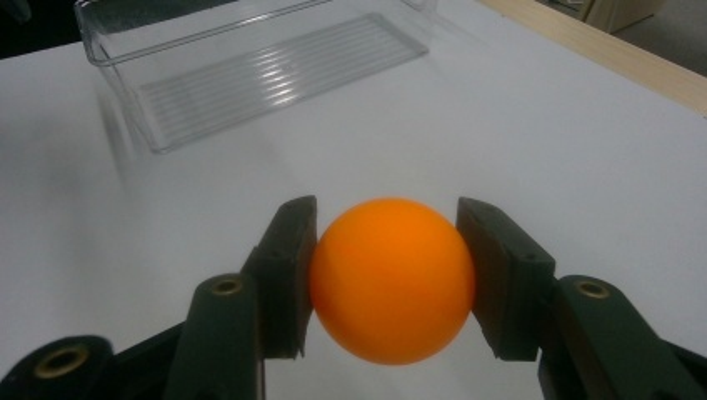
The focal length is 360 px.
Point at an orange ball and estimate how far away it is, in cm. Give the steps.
Position in the image: (391, 269)
Edge pixels: (392, 199), (392, 364)
Size in pixels = 364 - 199 = 165 px
Actual size ≈ 3.4 cm
Distance = focal length * actual size / size in pixels = 360 * 3.4 / 165 = 7.4 cm
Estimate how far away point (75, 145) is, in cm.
26.7
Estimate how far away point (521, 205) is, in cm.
22.5
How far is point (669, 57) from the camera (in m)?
1.461
